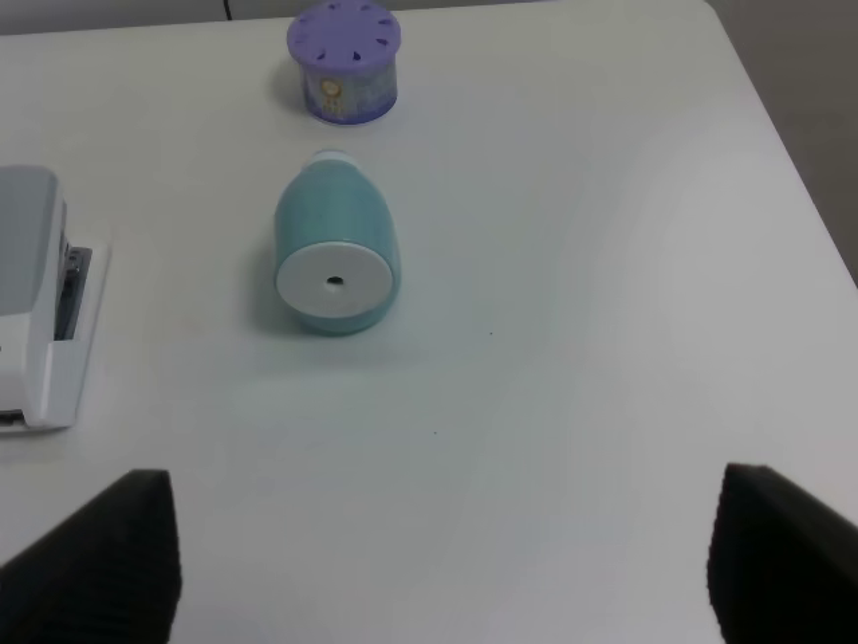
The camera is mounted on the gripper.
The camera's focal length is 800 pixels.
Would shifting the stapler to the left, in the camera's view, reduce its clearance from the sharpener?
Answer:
no
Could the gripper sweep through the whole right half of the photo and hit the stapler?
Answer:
no
